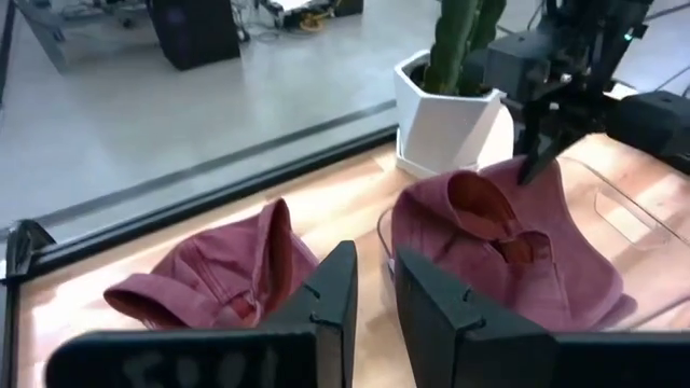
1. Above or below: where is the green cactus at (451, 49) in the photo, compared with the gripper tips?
above
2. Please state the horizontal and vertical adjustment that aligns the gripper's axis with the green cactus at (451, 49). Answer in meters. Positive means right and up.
0.106, 0.079
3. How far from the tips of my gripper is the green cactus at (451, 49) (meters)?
0.359
